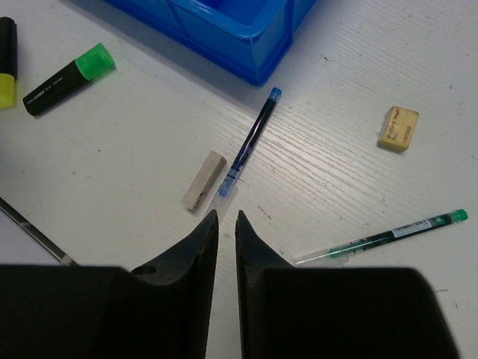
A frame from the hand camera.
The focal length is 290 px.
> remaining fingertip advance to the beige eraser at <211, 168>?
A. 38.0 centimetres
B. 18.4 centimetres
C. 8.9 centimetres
C
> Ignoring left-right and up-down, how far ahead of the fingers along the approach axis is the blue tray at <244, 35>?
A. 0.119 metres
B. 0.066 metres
A
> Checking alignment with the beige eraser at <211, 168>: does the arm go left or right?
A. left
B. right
A
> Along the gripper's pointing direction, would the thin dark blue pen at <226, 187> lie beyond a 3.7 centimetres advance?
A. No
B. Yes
B
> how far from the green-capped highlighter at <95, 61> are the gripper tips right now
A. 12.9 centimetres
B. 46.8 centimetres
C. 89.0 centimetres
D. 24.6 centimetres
D
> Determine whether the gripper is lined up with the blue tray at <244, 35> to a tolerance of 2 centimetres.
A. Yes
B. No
B
